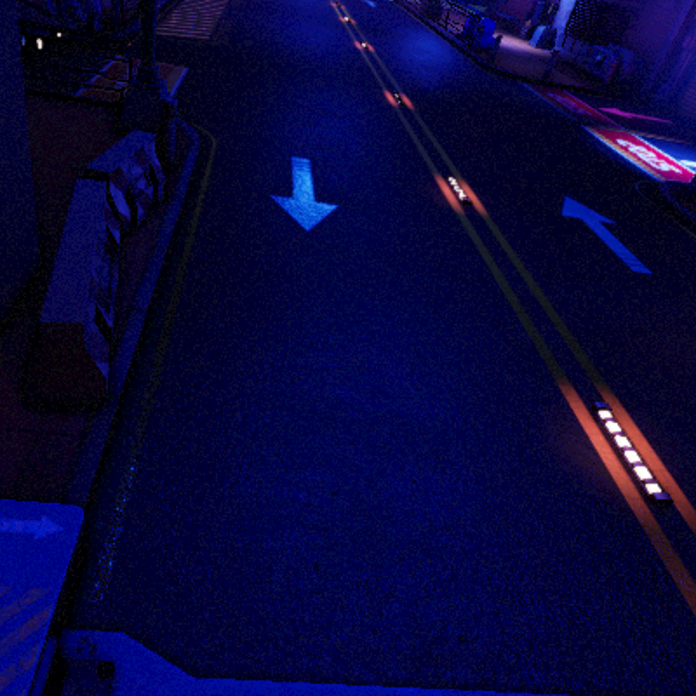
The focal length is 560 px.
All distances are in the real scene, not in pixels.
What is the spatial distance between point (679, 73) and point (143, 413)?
24576 millimetres

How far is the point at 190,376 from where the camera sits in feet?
17.3

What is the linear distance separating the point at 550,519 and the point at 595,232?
7083mm

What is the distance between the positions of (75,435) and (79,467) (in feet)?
1.00

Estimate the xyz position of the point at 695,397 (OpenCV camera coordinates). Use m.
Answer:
(4.00, 0.52, 7.05)

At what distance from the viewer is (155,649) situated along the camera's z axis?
3.50 metres

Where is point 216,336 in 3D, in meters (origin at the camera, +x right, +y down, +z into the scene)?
(-1.41, -0.14, 5.81)

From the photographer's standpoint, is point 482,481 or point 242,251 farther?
point 242,251

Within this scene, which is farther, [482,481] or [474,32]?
[474,32]

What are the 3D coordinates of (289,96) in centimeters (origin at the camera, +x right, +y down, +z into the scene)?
(-150, -639, 1341)

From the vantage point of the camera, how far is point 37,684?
2848 mm

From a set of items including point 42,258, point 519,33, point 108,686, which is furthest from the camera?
point 519,33

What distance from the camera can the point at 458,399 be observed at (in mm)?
5988

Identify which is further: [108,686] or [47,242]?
[47,242]

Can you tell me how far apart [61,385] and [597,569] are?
14.7 feet

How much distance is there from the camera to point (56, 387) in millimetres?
4238

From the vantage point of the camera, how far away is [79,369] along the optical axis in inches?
165

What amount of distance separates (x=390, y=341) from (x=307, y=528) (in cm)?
265

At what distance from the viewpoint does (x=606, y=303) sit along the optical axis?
27.6 ft

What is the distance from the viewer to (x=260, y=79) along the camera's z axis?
14.2 meters

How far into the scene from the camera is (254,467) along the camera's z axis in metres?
4.69

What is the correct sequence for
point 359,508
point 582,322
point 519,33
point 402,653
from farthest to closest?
point 519,33 > point 582,322 > point 359,508 > point 402,653

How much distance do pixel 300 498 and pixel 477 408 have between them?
2264mm
